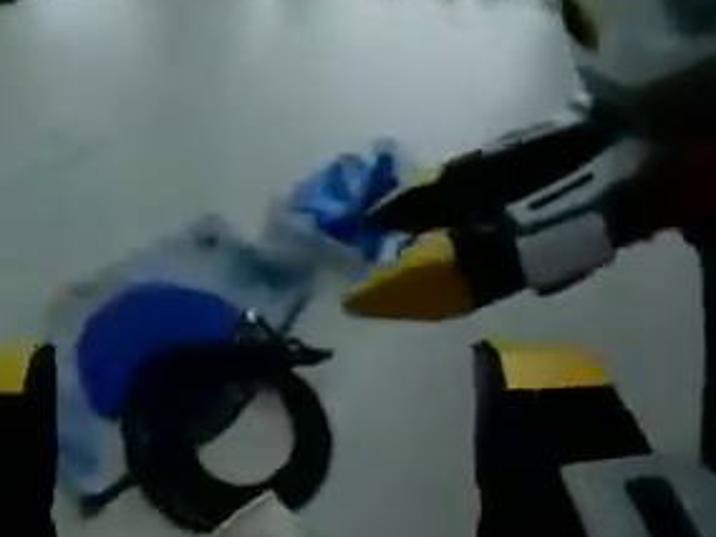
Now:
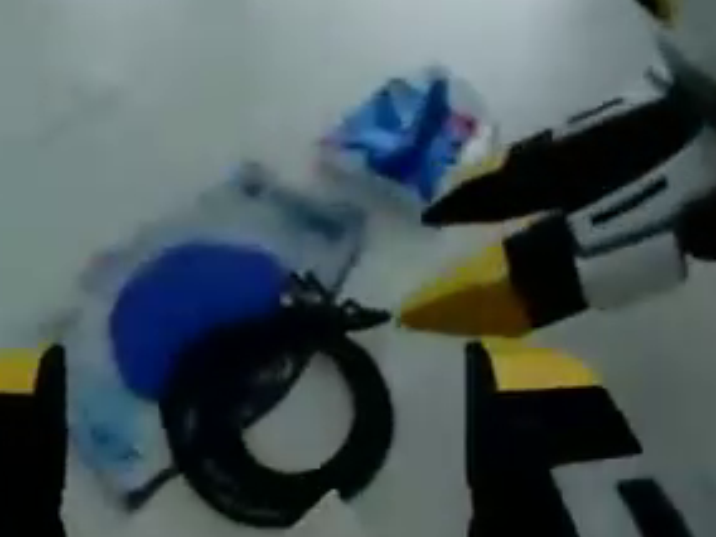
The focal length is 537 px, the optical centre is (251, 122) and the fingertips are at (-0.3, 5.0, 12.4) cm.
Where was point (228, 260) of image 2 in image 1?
[184, 302]
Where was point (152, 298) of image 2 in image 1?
[115, 330]
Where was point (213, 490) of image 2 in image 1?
[167, 499]
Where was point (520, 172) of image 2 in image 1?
[454, 188]
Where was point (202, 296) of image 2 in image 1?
[161, 330]
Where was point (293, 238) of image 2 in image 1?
[245, 287]
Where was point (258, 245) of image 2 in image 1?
[212, 290]
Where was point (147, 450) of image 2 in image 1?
[107, 460]
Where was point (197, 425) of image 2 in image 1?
[152, 440]
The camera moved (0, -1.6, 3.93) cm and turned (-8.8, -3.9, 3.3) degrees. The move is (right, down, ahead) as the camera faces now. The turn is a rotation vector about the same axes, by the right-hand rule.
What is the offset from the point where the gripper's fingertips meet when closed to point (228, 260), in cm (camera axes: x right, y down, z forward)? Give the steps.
Match in image 1: (184, 302)
Lens distortion: too large to triangulate
Depth ≈ 30.7 cm
Right of the camera ≈ -1.4 cm
Down from the camera ≈ 8.1 cm
Offset = (right, down, depth) - fingertips = (-1.4, 8.1, 30.7) - (-0.3, 5.0, 12.4) = (-1.1, 3.1, 18.3) cm
Between the fingers? no
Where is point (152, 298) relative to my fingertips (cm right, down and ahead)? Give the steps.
Match in image 1: (115, 330)
Lens distortion: too large to triangulate
Depth ≈ 28.4 cm
Right of the camera ≈ -5.5 cm
Down from the camera ≈ 9.8 cm
Offset = (right, down, depth) - fingertips = (-5.5, 9.8, 28.4) - (-0.3, 5.0, 12.4) = (-5.2, 4.8, 16.0) cm
Between the fingers? no
